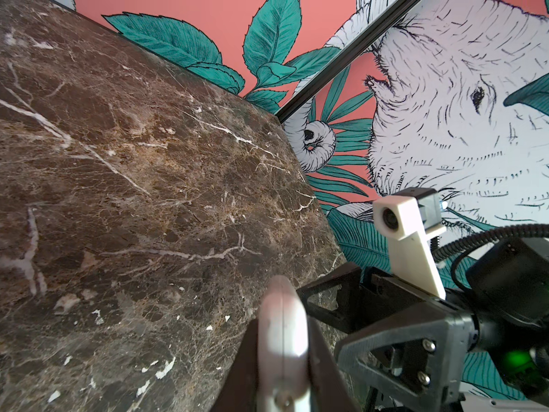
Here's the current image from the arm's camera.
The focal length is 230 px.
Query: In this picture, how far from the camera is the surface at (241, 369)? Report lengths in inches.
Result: approximately 2.7 inches
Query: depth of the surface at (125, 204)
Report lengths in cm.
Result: approximately 27.0 centimeters
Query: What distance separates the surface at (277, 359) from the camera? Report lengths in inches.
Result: approximately 2.8 inches
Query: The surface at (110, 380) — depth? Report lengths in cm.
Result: approximately 19.7 centimeters
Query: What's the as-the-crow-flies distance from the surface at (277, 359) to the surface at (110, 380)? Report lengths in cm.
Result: approximately 20.5 centimeters
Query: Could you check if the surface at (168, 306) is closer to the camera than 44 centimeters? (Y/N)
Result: Y
